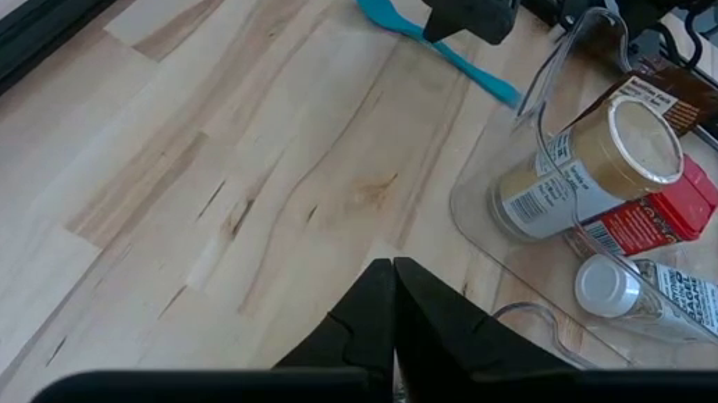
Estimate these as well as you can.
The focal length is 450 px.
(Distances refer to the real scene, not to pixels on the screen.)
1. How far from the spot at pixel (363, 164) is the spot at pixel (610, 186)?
15.5 cm.
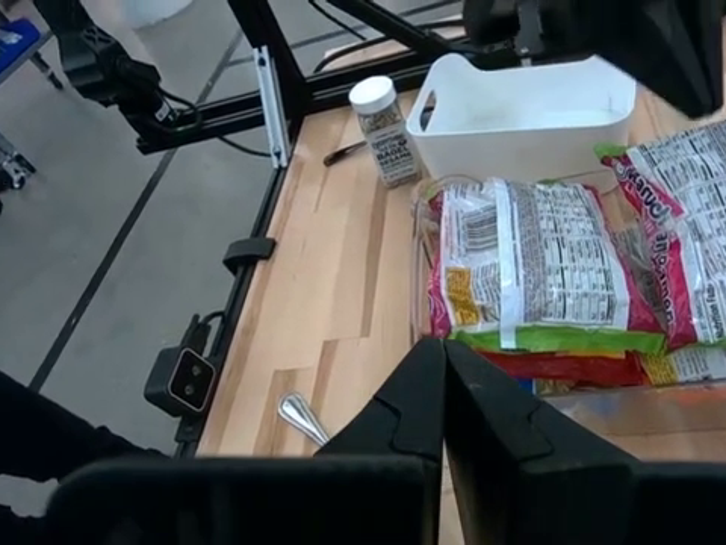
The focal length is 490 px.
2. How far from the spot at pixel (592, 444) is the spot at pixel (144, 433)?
176.1 cm.
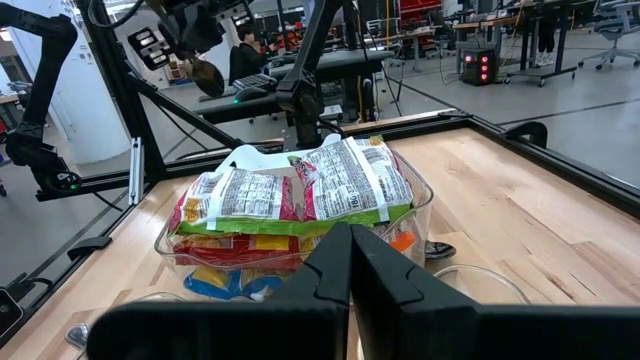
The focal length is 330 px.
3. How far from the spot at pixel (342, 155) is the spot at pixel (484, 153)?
38.8 cm.
